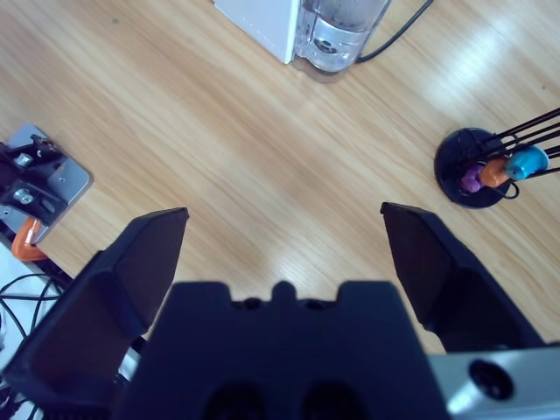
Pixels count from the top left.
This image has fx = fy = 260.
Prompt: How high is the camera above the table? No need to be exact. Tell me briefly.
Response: The camera is 33 centimeters above the table.

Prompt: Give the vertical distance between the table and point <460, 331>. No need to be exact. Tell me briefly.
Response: Relative to the table, the height of point <460, 331> is 26 centimeters.

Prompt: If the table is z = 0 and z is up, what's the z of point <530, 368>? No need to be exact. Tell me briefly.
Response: Measured up from the table, point <530, 368> is at 29 centimeters.

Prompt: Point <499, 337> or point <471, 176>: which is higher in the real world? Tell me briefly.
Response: Of point <499, 337> and point <471, 176>, point <499, 337> is higher.

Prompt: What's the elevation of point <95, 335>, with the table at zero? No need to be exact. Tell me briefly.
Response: Relative to the table, the height of point <95, 335> is 26 centimeters.

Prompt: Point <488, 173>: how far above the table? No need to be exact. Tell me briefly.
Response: Relative to the table, the height of point <488, 173> is 7 centimeters.

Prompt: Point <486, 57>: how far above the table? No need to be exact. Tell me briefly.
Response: Point <486, 57> is 0 centimeters above the table.

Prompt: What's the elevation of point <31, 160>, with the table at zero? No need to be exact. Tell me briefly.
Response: Measured up from the table, point <31, 160> is at 3 centimeters.

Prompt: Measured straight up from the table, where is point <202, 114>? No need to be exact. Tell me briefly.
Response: Measured up from the table, point <202, 114> is at 0 centimeters.

